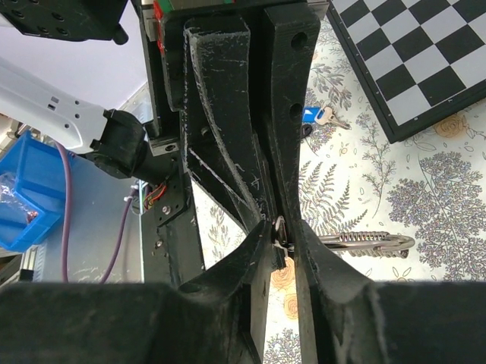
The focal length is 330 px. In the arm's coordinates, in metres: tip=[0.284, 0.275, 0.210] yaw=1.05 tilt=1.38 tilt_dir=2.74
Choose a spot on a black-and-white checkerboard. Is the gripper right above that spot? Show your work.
Black-and-white checkerboard: at (438, 52)
Where the gripper would land: (404, 288)
Offset right in the image ≈ 0.082 m
Offset up in the image ≈ 0.230 m
Image right, in the arm's axes = (cos(yaw), sin(yaw)) = (cos(1.05), sin(1.05)) = (0.498, 0.867)
Image up, in the arm's axes = (-sin(yaw), cos(yaw)) = (-0.867, 0.498)
Move = offset right × image right + offset up × image up = 0.082 × (0.498, 0.867) + 0.230 × (-0.867, 0.498) = (-0.159, 0.186) m
Target = tip + move = (0.284, 0.275) + (-0.159, 0.186) = (0.125, 0.461) m
Length of the move = √((-0.159)² + 0.186²) = 0.245 m
Lined up (within 0.02 m)? 0.245 ≥ 0.02, so no
